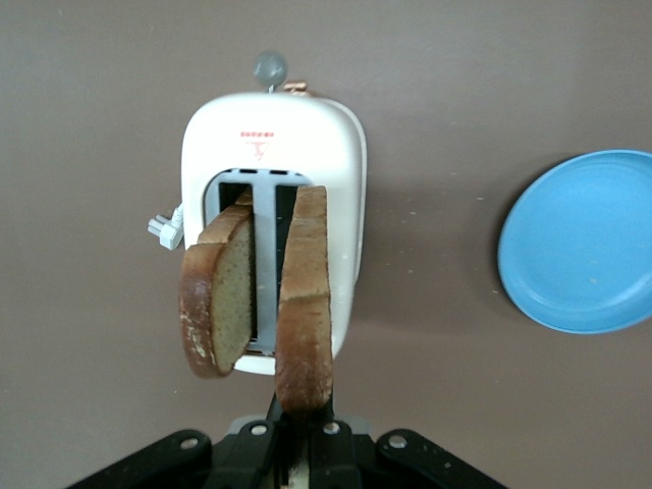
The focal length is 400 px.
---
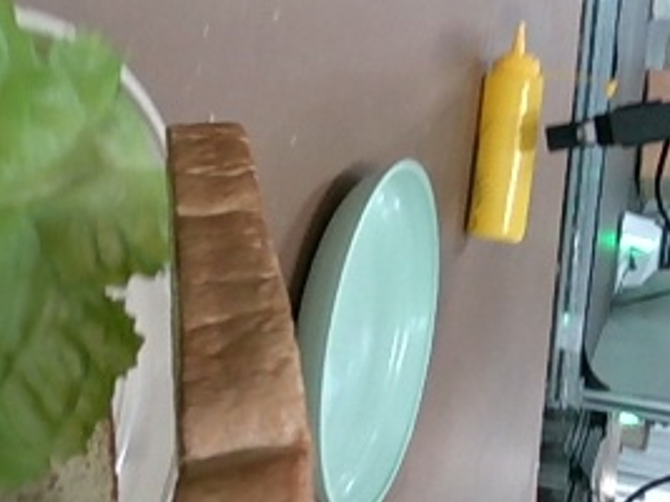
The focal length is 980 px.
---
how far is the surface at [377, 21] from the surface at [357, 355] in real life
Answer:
That's roughly 188 millimeters.
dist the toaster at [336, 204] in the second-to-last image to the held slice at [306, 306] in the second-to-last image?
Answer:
The distance is about 157 millimeters.
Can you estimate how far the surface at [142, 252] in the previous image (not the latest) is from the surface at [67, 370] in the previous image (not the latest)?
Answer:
230 millimeters
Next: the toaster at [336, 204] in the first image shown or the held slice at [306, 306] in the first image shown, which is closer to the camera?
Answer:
The held slice is nearer the lens.
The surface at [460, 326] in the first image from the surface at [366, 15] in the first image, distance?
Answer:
Somewhere around 354 millimeters.
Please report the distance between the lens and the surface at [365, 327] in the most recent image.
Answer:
I'd estimate 560 millimeters.
